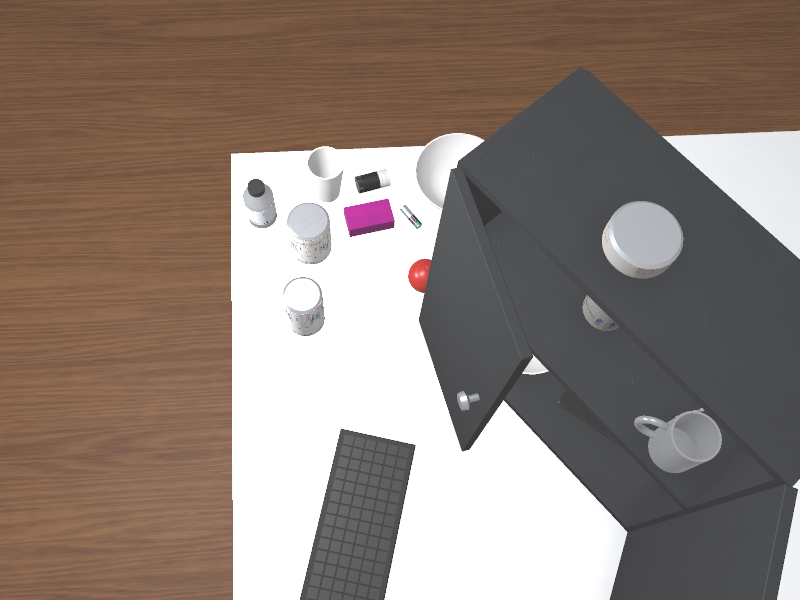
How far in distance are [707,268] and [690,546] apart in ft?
1.22

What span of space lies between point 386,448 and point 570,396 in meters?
0.33

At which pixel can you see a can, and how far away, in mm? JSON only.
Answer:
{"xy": [304, 306], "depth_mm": 1339}

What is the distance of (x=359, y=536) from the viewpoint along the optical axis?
4.311ft

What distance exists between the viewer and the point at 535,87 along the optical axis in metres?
2.70

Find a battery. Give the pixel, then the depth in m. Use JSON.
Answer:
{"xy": [372, 181], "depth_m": 1.533}

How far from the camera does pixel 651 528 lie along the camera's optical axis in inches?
48.64

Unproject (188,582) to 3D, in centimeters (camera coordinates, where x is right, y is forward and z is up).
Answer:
(-54.2, 209.2, -72.4)

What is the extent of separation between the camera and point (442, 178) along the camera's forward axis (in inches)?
61.97

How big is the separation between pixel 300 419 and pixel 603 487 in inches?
20.59

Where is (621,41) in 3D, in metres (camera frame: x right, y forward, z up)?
(0.756, 2.785, 0.882)

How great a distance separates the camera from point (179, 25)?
2716 millimetres

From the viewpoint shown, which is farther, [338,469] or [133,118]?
[133,118]

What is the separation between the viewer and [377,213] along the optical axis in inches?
59.48

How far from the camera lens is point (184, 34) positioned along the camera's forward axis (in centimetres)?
270.3

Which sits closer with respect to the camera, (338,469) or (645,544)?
(645,544)

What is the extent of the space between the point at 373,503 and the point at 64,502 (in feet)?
3.89

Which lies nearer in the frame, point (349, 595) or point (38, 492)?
point (349, 595)

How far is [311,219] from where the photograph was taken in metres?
1.41
